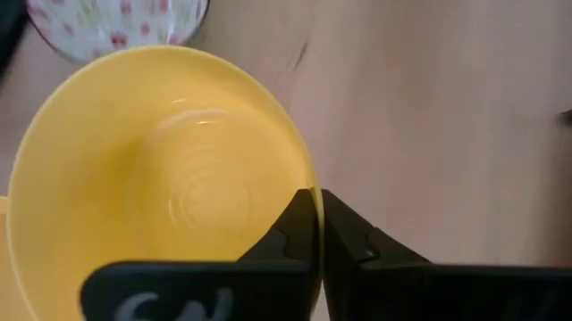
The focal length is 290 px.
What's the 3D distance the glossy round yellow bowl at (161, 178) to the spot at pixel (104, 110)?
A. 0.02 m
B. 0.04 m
B. 0.04 m
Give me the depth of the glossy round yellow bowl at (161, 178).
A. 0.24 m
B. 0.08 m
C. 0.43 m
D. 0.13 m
D. 0.13 m
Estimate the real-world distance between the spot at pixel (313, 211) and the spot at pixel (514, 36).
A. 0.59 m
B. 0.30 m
B. 0.30 m
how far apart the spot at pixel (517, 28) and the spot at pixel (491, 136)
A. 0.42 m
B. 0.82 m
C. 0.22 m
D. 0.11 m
D. 0.11 m
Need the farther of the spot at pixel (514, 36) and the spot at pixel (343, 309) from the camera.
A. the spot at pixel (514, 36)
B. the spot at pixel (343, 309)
A. the spot at pixel (514, 36)
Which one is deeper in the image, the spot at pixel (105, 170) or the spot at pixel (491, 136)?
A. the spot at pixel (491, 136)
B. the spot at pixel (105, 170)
A. the spot at pixel (491, 136)
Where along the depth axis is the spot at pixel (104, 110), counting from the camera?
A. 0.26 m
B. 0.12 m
B. 0.12 m
